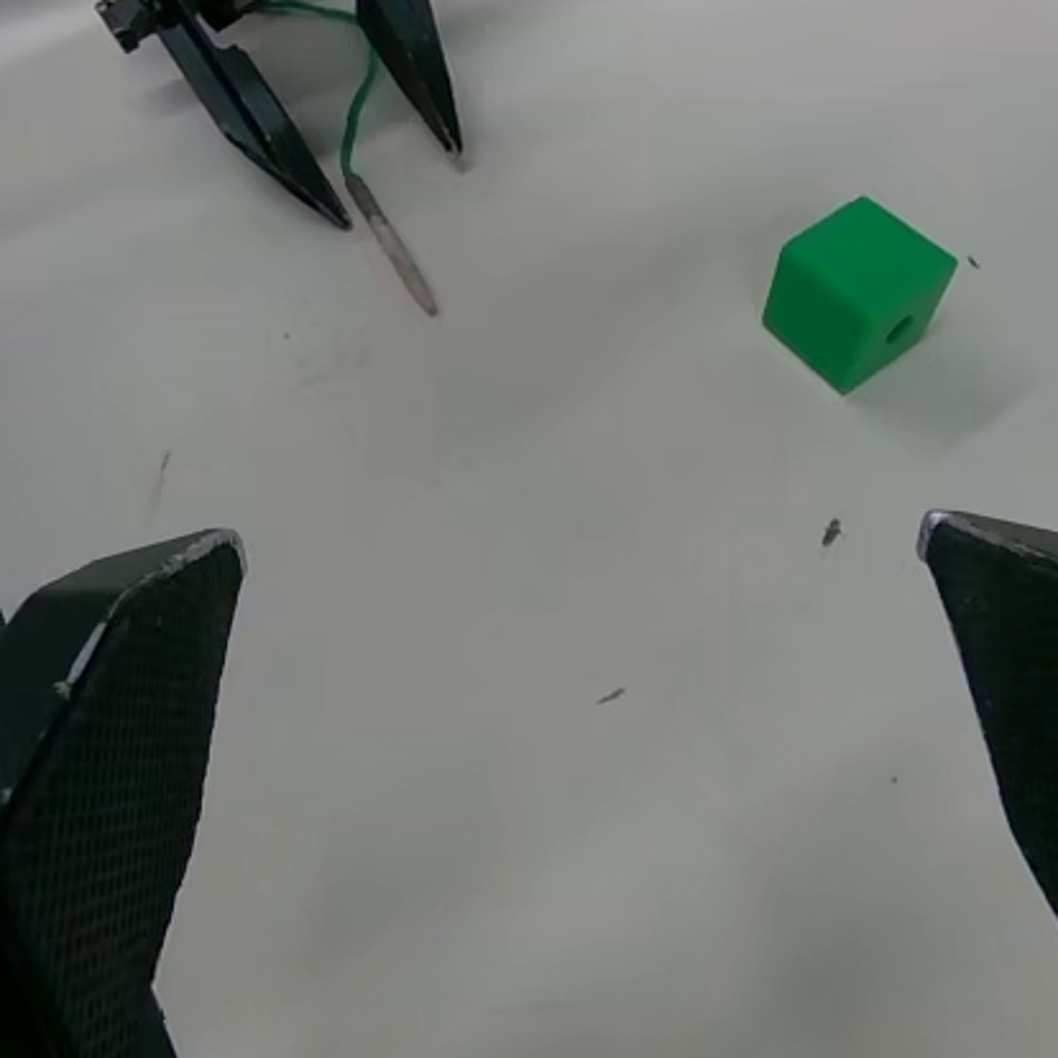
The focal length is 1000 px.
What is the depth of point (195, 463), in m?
0.237
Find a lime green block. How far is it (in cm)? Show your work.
Location: (859, 284)
Edge pixels: (805, 360), (902, 222)
Size in the image = √((902 − 805)² + (360 − 222)²) = 169 px
Physical size ≈ 3.8 cm
Depth = focal length × physical size / size in the image = 1000 × 3.8 / 169 = 22.5 cm
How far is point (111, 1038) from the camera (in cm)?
6.8
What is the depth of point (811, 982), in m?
0.142
